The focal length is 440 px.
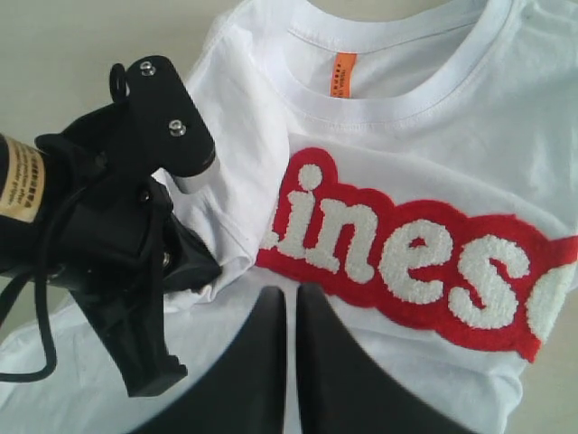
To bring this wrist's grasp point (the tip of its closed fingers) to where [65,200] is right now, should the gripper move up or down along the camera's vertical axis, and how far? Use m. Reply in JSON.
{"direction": "up", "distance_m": 0.032}

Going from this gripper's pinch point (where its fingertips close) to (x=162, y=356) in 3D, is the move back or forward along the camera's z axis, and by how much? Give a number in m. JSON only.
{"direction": "forward", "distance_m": 0.080}

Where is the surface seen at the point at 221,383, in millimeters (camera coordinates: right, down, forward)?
(-10, 31, 73)

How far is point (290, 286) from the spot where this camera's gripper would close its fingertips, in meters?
0.163

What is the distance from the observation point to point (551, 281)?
21.5cm

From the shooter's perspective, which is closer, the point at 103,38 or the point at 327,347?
the point at 327,347

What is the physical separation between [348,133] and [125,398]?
23.3 cm

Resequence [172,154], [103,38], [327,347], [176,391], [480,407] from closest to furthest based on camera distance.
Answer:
1. [327,347]
2. [172,154]
3. [480,407]
4. [176,391]
5. [103,38]

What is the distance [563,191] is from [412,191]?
0.250ft

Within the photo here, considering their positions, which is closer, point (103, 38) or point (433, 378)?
point (433, 378)

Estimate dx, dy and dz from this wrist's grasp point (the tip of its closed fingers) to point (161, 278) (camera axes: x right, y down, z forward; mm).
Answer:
(-61, 6, 93)

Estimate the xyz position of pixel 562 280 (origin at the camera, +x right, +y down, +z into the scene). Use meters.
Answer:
(0.131, 0.041, 0.213)

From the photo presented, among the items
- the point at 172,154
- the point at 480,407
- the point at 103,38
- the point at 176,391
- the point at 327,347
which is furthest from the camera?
the point at 103,38

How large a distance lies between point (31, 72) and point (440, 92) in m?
0.381

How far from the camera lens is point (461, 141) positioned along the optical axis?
278mm

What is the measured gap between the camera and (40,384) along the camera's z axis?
1.064 ft

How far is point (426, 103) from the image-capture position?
290 mm

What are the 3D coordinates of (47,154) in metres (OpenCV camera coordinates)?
(-0.101, -0.017, 0.190)

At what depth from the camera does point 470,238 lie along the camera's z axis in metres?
0.234

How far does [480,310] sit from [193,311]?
0.587ft

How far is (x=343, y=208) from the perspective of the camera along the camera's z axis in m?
0.274

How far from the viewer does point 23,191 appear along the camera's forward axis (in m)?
0.171

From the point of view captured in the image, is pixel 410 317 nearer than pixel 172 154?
No

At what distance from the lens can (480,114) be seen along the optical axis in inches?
10.94

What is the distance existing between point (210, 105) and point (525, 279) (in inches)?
8.81

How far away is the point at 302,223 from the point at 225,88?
0.115 metres

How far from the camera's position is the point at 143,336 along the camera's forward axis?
20.1 centimetres
